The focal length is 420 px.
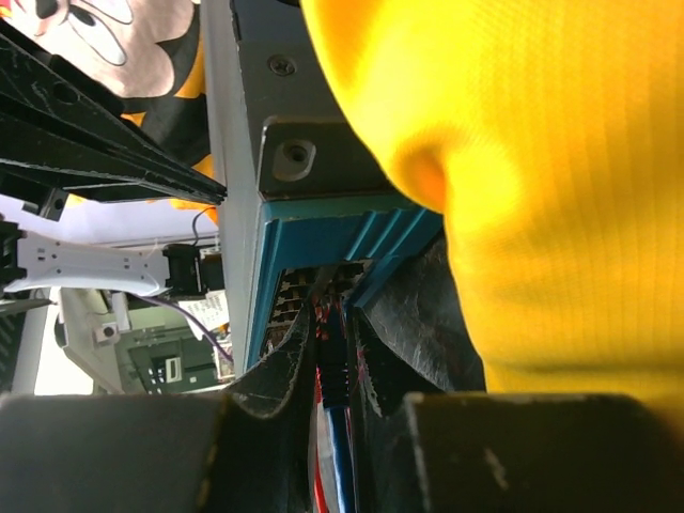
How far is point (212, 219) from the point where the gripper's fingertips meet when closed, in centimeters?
67.8

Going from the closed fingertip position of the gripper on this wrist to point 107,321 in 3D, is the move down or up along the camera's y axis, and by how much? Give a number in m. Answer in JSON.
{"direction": "down", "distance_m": 0.141}

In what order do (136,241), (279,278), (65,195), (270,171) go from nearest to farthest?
(270,171) → (279,278) → (65,195) → (136,241)

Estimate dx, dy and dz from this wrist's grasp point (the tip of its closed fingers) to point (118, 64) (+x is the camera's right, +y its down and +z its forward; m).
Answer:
(-0.273, -0.260, 0.364)

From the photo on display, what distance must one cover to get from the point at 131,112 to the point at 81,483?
639 millimetres

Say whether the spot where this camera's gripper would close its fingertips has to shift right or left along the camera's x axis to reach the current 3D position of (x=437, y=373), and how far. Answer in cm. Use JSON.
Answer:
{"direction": "right", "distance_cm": 3.2}

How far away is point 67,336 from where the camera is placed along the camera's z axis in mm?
881

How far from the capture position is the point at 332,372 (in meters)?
0.121

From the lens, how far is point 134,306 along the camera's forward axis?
1.119m

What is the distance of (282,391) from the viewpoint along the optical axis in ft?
0.246

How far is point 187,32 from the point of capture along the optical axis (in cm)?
50.0

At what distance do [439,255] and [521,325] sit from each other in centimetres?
5.6

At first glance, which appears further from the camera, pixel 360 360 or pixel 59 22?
pixel 59 22

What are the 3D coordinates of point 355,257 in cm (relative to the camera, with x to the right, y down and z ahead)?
(0.4, 0.0, 10.6)

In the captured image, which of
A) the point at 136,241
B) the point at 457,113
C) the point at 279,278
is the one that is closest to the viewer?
the point at 457,113

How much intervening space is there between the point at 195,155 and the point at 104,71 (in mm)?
159

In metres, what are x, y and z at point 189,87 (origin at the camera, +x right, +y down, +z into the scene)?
(-0.196, -0.223, 0.543)

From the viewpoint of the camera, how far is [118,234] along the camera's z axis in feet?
3.237

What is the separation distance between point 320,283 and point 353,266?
12mm

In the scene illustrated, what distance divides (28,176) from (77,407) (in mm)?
219

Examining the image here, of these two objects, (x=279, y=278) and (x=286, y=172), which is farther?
(x=279, y=278)

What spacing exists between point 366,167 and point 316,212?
0.043 ft

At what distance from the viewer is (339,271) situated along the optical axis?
0.416ft

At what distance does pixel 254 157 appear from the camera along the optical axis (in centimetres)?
7.9

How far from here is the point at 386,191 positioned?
3.48 inches

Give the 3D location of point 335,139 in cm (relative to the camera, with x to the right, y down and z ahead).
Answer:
(-0.1, -2.2, 7.6)

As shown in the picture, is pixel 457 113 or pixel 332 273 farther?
pixel 332 273
